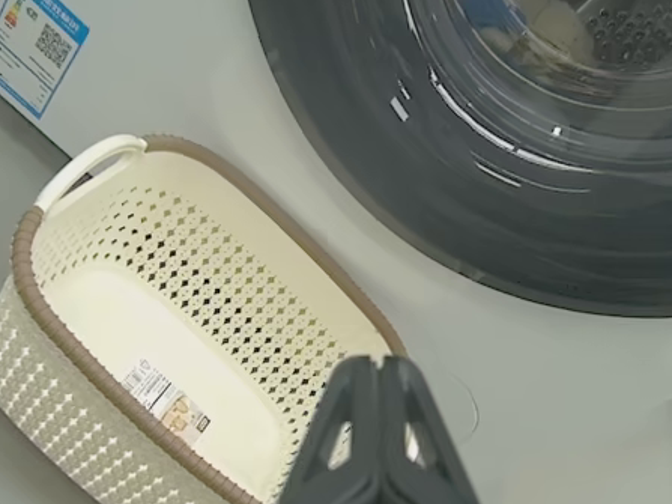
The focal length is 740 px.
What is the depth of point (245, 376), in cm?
64.5
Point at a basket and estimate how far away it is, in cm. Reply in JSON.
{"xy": [178, 316], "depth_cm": 63.5}
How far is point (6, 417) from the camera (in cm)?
50.0
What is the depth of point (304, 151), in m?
0.554
